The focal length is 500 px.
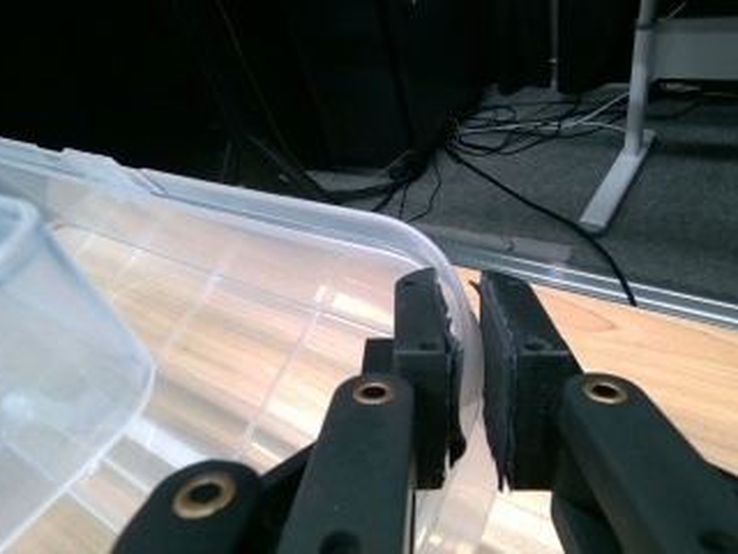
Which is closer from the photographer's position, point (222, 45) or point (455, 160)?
point (222, 45)

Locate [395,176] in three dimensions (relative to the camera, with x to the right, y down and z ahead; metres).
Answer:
(0.091, -0.330, 1.648)

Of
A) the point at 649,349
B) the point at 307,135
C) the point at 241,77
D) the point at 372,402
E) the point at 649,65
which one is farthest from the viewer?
the point at 307,135

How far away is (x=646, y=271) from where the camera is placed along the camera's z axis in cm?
112.4

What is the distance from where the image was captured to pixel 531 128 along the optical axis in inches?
66.61

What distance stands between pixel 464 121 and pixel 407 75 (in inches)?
19.62

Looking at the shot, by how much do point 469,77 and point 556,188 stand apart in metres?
0.604

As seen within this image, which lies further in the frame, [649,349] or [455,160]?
[455,160]

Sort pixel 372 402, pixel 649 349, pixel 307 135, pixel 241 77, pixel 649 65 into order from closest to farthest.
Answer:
pixel 372 402 < pixel 649 349 < pixel 649 65 < pixel 241 77 < pixel 307 135

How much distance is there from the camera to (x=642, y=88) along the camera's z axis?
1.265 m

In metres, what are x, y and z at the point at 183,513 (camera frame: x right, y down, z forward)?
(-0.019, 0.025, 0.054)

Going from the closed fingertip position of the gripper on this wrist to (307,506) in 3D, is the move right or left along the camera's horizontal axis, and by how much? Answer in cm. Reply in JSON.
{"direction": "left", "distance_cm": 2.6}

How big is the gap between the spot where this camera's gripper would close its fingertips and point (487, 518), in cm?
14.5

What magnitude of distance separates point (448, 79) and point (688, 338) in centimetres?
155.9

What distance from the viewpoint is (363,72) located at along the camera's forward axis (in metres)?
1.414

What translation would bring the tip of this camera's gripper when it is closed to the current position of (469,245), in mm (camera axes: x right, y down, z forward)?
(249, -89, 1204)

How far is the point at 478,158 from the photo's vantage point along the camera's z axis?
65.24 inches

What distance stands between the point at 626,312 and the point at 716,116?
5.408 ft

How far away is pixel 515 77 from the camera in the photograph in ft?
6.110

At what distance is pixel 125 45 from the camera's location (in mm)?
1285

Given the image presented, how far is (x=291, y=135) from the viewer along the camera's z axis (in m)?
1.554

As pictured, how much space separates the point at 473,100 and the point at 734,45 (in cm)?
87.5

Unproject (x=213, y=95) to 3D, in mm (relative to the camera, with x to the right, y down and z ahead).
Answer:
(-403, -474, 1351)

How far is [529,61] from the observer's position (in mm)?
1802

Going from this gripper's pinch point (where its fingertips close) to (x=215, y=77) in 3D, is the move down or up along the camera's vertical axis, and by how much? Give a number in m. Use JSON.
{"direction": "up", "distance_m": 0.522}

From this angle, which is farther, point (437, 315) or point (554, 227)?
point (554, 227)

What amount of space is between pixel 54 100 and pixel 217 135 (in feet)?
1.385
